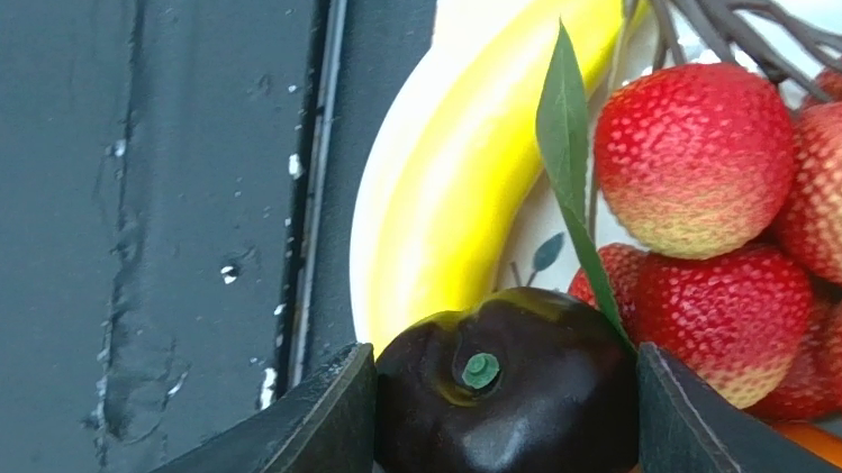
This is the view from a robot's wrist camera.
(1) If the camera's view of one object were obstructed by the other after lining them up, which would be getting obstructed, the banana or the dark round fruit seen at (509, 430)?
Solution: The banana
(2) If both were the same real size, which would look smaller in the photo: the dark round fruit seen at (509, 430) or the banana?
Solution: The banana
